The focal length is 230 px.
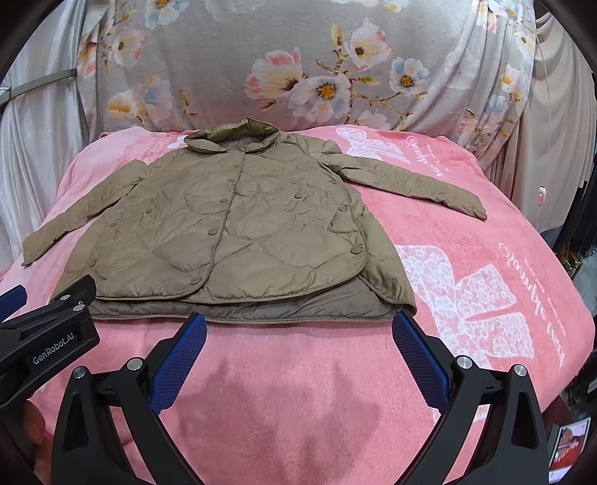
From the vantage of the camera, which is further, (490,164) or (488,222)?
(490,164)

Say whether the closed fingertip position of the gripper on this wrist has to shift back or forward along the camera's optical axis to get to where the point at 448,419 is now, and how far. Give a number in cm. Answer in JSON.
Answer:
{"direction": "back", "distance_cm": 8.8}

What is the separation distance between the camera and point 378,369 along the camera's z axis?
8.24 inches

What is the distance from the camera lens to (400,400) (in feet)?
0.60

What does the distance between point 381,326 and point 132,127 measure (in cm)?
104.0

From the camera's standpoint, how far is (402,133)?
830mm

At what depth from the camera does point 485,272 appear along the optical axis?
312mm

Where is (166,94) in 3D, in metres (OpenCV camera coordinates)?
(-0.486, -0.567, 0.598)

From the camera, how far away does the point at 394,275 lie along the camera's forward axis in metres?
0.27

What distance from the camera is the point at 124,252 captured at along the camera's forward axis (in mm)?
263

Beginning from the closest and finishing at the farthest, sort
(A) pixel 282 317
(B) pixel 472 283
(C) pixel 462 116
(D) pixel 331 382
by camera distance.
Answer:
(D) pixel 331 382 < (A) pixel 282 317 < (B) pixel 472 283 < (C) pixel 462 116

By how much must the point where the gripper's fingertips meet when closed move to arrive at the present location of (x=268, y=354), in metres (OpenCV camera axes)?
(-0.033, 0.071, 0.090)

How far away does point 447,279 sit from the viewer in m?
0.30

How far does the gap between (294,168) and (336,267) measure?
12.62 inches

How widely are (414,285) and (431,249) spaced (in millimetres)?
96

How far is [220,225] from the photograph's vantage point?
1.100 feet

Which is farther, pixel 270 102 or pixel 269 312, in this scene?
pixel 270 102

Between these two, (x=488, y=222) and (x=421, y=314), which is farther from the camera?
(x=488, y=222)

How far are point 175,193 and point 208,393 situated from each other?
36.4 centimetres

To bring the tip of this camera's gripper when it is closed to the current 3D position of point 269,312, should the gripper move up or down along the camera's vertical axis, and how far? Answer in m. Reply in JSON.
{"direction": "down", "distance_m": 0.031}

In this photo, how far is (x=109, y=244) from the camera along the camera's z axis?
26.7 cm

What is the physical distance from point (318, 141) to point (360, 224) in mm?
399

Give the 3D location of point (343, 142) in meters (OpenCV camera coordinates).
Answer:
(0.150, -0.369, 0.726)

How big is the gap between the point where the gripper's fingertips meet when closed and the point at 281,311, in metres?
0.12

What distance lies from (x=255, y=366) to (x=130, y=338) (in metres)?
0.17

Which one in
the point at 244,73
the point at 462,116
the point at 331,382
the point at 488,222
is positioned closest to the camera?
the point at 331,382

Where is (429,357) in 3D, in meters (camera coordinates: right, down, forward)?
(0.050, 0.042, 0.072)
